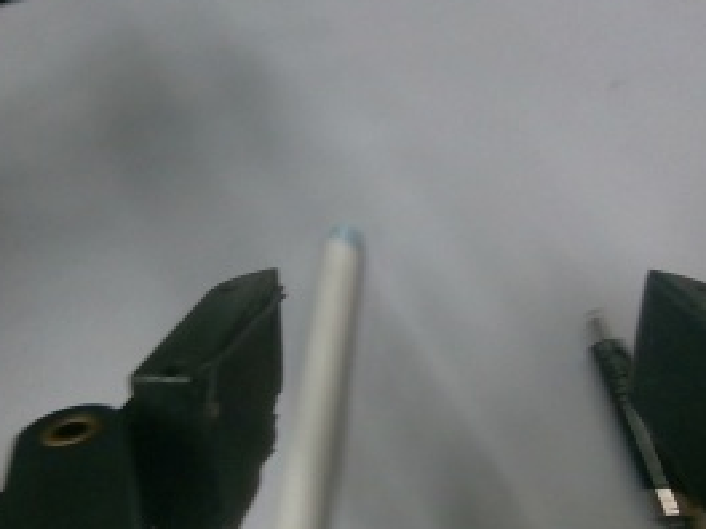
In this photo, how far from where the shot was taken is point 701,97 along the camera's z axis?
231 mm

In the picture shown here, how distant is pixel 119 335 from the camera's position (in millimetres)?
202

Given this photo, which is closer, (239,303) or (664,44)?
(239,303)

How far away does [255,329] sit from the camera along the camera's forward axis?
0.276 feet

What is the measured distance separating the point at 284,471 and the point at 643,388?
114mm

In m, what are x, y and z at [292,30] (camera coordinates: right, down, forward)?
(-0.028, -0.110, 0.279)

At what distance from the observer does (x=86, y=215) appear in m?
0.232

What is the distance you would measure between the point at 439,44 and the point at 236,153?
10.5 cm

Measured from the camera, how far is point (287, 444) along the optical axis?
0.578 ft

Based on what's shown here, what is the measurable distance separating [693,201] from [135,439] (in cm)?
20.7

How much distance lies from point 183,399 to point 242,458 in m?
0.016

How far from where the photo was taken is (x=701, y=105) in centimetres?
22.9

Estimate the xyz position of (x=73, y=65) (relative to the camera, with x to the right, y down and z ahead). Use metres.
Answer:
(-0.129, -0.092, 0.283)

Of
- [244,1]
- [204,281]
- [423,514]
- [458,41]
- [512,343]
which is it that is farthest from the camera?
[244,1]

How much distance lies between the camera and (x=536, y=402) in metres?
0.173

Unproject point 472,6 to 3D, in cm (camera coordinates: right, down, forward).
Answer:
(5.7, -12.3, 27.6)

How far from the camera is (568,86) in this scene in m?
0.242

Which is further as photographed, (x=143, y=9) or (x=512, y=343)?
(x=143, y=9)

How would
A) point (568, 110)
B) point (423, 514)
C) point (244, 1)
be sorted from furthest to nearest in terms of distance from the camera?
1. point (244, 1)
2. point (568, 110)
3. point (423, 514)

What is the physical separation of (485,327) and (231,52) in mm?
178

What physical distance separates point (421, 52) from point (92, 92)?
0.486 ft

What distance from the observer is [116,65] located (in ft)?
0.917

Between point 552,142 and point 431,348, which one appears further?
point 552,142
